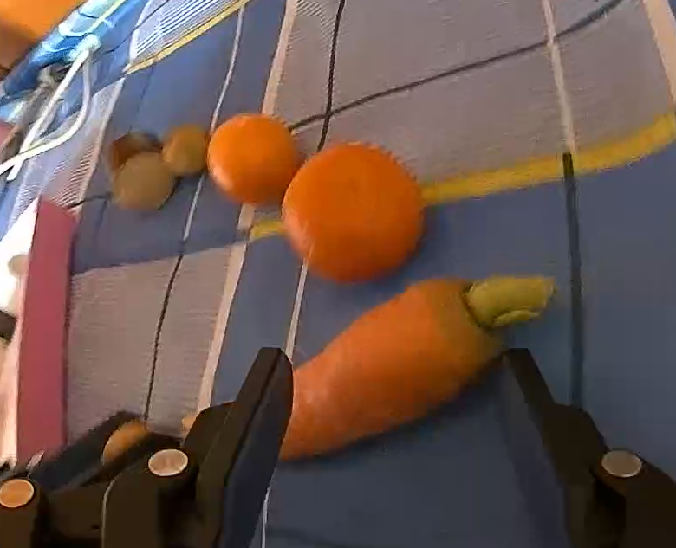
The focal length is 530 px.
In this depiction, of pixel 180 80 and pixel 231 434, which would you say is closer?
pixel 231 434

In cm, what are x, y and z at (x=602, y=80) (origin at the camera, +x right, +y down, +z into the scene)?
(7.6, -5.5, 13.2)

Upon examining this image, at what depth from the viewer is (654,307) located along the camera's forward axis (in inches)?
4.28

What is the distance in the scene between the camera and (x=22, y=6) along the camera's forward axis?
0.47 metres

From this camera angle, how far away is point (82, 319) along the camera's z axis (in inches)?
10.88

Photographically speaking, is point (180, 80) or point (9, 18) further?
point (9, 18)

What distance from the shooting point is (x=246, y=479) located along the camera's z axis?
0.276ft

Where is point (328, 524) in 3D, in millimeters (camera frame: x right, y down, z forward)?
(-4, 73, 143)

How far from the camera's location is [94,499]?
77 mm

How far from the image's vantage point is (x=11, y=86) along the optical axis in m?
0.57

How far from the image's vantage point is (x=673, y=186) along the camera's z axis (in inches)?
4.36

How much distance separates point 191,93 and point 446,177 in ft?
0.62

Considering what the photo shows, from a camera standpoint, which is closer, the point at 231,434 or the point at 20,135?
the point at 231,434

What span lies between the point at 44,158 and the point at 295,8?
0.32 m

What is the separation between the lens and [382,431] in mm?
143

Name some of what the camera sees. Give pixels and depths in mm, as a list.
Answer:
- carrot [394, 372]: 121 mm

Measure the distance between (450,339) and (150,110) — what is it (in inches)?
10.84

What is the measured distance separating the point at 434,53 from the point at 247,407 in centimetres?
14.5
